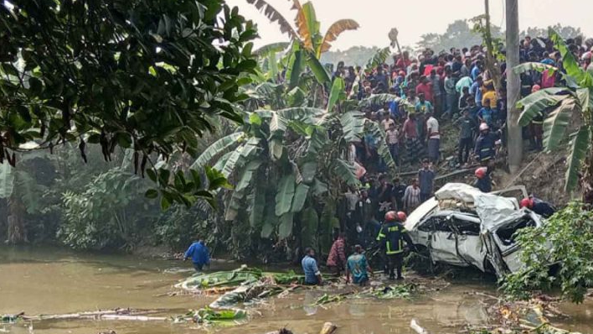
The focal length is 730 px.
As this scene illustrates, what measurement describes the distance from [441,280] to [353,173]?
10.6 feet

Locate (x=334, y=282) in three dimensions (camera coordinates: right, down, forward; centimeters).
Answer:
(78, 234, 1479)

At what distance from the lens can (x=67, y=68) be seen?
142 inches

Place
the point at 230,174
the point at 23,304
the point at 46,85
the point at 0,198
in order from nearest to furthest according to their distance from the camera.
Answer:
1. the point at 46,85
2. the point at 23,304
3. the point at 230,174
4. the point at 0,198

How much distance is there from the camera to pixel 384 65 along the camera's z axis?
20.5 m

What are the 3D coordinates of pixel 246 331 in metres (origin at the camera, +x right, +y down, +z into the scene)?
(-0.74, 2.43, 10.89)

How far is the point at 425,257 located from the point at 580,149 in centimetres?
395

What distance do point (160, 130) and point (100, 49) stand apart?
0.50 meters

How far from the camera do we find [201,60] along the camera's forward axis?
3.48 metres

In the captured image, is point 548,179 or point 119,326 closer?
point 119,326

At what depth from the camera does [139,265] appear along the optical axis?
19.2 m

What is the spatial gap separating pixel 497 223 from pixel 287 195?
513 centimetres

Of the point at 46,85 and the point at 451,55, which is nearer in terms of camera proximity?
the point at 46,85

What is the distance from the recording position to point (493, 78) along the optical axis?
1780cm

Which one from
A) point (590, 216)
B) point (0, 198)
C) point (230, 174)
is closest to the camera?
point (590, 216)

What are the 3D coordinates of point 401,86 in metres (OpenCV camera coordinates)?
(2.89, -2.20, 19.86)

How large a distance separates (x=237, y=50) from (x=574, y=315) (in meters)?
8.87

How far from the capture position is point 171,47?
3.39 m

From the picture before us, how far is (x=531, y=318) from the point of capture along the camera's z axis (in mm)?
10506

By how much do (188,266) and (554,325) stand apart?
1046cm

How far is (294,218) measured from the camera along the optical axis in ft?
56.3

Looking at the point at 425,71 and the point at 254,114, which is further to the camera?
the point at 425,71

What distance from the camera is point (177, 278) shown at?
54.7ft
